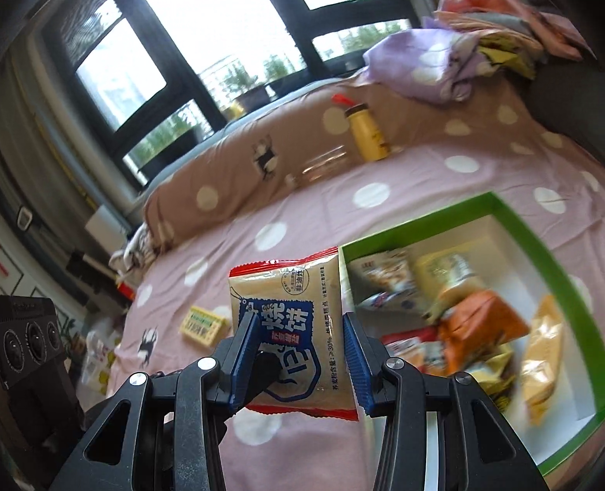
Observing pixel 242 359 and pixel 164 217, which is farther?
pixel 164 217

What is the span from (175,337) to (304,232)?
315 mm

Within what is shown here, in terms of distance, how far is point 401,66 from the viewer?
0.414 metres

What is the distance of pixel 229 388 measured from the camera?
0.068m

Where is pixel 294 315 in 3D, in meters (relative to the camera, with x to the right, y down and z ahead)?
(-0.004, 0.036, 0.120)

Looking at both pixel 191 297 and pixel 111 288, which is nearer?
pixel 191 297

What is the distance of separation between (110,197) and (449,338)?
160.2cm

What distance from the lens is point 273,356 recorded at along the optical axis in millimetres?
116

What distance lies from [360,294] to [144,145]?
1483 millimetres

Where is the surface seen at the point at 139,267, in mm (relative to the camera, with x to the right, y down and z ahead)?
(-554, 68, 679)

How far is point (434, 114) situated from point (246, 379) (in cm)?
64.5

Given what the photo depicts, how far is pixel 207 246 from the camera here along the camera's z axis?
562 millimetres

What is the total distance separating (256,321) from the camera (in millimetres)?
111

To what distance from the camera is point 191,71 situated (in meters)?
0.864

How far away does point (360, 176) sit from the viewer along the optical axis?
48.0 centimetres

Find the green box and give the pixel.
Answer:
(554, 276)

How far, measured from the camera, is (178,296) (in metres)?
0.467

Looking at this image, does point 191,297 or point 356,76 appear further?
point 356,76

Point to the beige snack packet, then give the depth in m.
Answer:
(293, 325), 0.119 m
